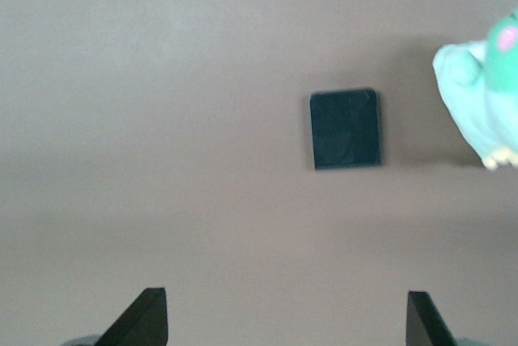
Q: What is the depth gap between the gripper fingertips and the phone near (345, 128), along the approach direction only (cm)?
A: 27.2 centimetres or so.
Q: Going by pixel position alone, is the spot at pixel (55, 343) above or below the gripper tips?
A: In the picture, the spot at pixel (55, 343) is below the gripper tips.
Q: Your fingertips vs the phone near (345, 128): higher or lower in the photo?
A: The fingertips are lower in the photo.
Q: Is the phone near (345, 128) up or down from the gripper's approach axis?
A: Move up.
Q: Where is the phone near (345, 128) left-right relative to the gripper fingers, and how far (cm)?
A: 4.2 centimetres right.
